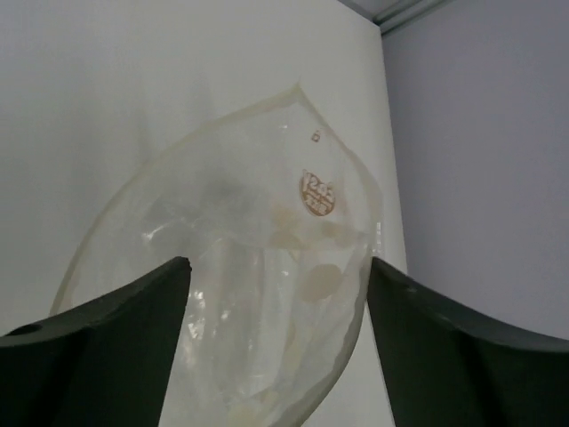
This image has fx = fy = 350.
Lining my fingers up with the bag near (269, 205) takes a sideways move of 0.01 m left.
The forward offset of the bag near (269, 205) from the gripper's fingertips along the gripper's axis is 0.15 m.
